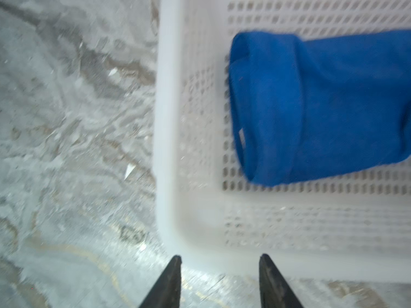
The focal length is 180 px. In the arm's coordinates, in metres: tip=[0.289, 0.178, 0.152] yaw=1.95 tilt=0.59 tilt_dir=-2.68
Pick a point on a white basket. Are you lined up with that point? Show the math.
White basket: at (166, 142)
Spot straight below the gripper: (225, 216)
Offset right in the image ≈ -0.043 m
Offset up in the image ≈ 0.069 m
Image right, in the arm's axes = (cos(yaw), sin(yaw)) = (cos(1.95), sin(1.95)) = (-0.370, 0.929)
Image up, in the arm's axes = (-sin(yaw), cos(yaw)) = (-0.929, -0.370)
Move = offset right * image right + offset up * image up = -0.043 * (-0.370, 0.929) + 0.069 * (-0.929, -0.370) = (-0.048, -0.065) m
Goal = tip + move = (0.289, 0.178) + (-0.048, -0.065) = (0.241, 0.113) m
Distance to move = sqrt((-0.048)^2 + (-0.065)^2) = 0.081 m
Lined up (within 0.02 m)? 0.081 >= 0.02, so no
